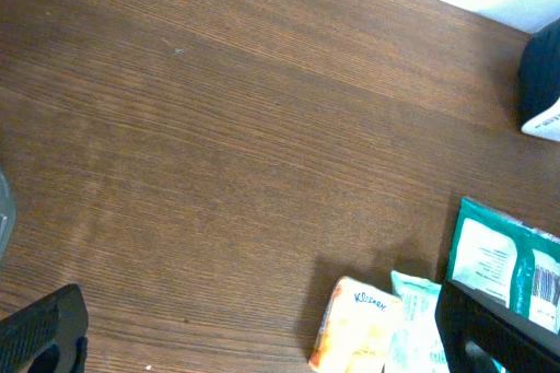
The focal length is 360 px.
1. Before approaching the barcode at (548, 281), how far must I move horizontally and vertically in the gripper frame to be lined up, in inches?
right by 10.9 in, down by 6.7 in
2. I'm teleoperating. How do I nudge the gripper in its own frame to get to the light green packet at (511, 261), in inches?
right by 9.5 in, down by 6.0 in, forward by 7.9 in
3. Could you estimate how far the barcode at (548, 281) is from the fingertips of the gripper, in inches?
about 14.9 in
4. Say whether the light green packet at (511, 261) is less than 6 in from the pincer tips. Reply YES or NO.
NO
